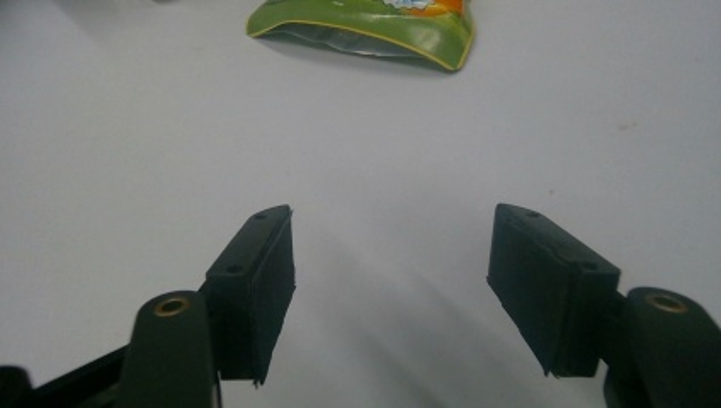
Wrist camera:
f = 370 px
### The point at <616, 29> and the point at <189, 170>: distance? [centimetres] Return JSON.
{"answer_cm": 23.3}

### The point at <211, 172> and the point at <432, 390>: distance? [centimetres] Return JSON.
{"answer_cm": 13.3}

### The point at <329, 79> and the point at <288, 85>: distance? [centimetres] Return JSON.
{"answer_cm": 2.3}

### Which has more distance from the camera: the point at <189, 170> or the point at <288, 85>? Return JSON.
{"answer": "point at <288, 85>"}

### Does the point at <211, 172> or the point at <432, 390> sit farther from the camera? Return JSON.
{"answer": "point at <211, 172>"}

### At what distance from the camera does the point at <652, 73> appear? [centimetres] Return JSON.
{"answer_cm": 17.4}

